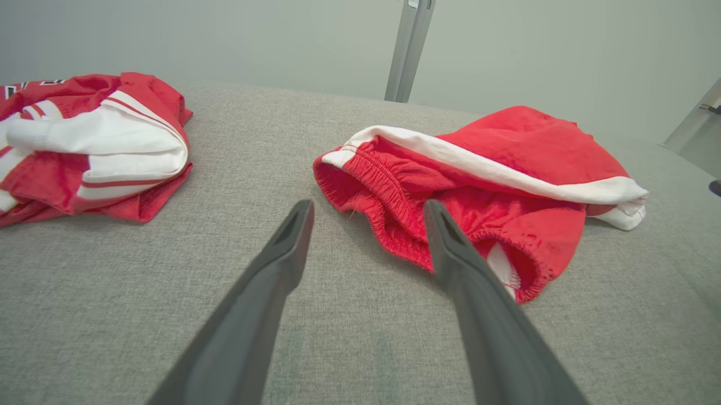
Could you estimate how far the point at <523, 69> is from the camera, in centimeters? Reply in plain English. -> The estimated depth of the point at <523, 69> from the camera is 71.9 centimeters.
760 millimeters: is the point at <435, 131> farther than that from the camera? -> no
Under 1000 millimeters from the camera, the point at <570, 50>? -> yes
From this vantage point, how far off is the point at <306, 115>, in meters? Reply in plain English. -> Relative to the camera, the point at <306, 115> sits at a depth of 0.321 meters.
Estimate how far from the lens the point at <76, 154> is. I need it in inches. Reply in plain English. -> The range from the camera to the point at <76, 154> is 6.5 inches.
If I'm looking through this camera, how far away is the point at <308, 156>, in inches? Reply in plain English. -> In this image, the depth of the point at <308, 156> is roughly 10.1 inches.
